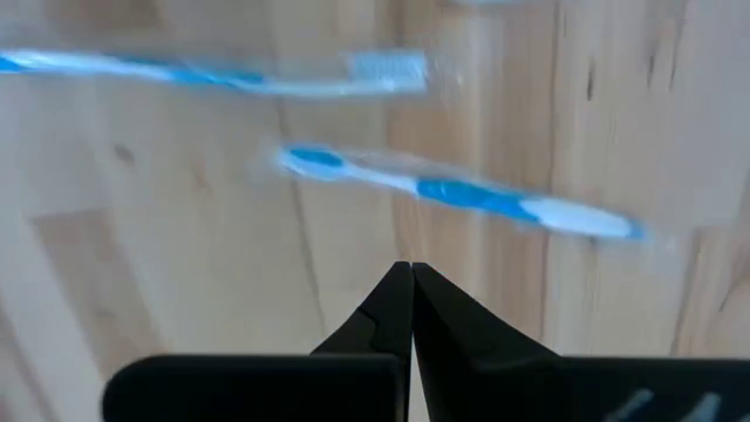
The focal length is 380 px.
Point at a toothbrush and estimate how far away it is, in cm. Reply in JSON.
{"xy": [313, 162], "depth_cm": 17.9}
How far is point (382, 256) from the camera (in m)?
0.197
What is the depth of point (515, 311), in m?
0.210
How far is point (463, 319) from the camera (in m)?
0.071
